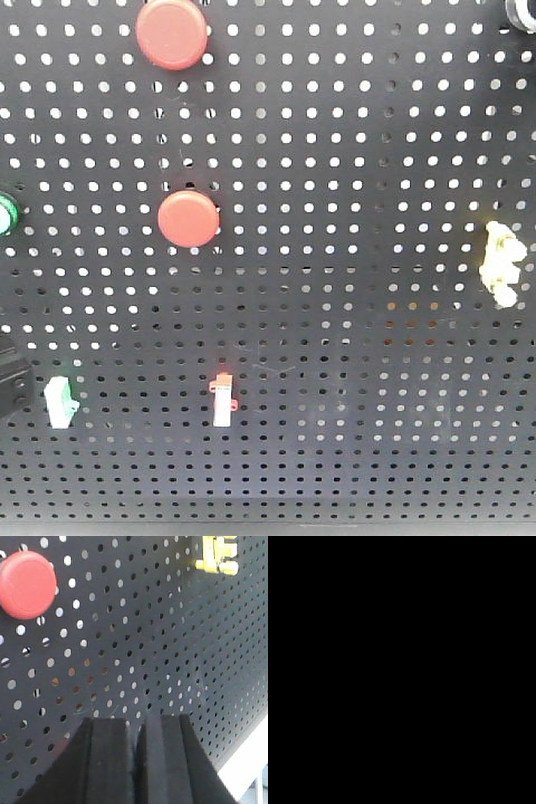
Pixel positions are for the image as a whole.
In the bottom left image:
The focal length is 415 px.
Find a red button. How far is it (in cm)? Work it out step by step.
Position in the image: (24, 583)
Edge pixels: (2, 561), (48, 607)
Apparent size = sqrt((48 - 2)^2 + (607 - 561)^2) = 65 px
Physical size: about 3.7 cm
Depth = focal length * physical size / apparent size = 415 * 3.7 / 65 = 23.6 cm
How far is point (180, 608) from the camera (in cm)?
39.3
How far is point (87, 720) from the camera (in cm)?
10.5
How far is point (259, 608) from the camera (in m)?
0.525
